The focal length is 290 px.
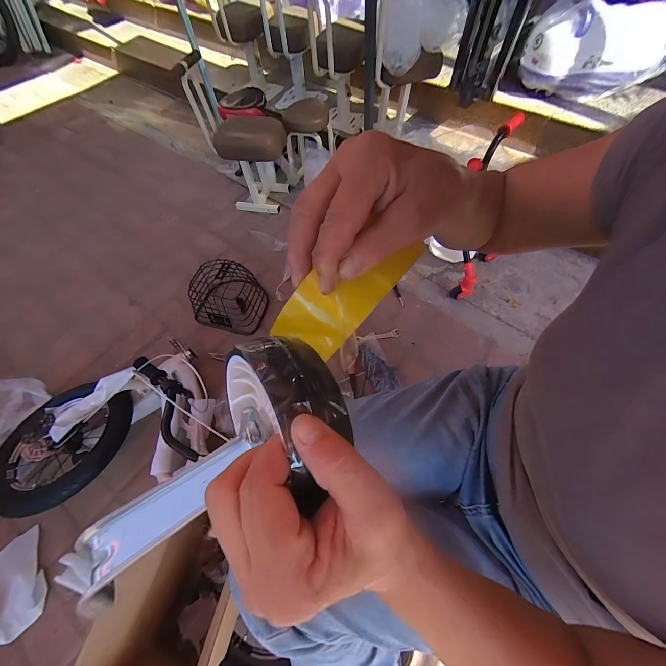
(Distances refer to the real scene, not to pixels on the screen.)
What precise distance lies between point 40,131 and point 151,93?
612mm

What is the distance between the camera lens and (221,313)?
0.916m

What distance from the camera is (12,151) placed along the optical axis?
1.532 meters

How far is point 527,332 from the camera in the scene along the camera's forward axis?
0.915 m

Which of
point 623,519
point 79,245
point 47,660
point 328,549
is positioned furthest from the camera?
point 79,245

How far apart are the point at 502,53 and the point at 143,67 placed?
189.8 cm

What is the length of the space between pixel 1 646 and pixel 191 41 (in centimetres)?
260.5

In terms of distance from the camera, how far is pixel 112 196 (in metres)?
1.297

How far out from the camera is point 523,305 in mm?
962

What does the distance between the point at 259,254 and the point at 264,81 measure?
1003 millimetres

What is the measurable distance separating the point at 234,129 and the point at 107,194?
2.348 feet

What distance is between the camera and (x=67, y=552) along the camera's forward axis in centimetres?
67.6

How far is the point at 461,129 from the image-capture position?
3.505 ft

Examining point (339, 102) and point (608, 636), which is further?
point (339, 102)

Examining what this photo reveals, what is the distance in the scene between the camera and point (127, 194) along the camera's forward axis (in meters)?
1.330

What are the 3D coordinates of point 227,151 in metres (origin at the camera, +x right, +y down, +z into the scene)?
(-0.370, -0.632, 1.007)

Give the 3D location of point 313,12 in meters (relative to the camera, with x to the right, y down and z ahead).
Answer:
(-0.070, -1.167, 1.048)

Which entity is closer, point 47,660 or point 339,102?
point 47,660

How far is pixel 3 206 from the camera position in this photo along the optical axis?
1303mm

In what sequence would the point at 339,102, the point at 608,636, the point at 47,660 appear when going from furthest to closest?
the point at 339,102
the point at 47,660
the point at 608,636

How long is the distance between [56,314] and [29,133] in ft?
4.263

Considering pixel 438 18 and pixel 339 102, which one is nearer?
pixel 438 18

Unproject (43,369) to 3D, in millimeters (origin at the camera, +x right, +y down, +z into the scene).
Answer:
(-897, 113, 894)
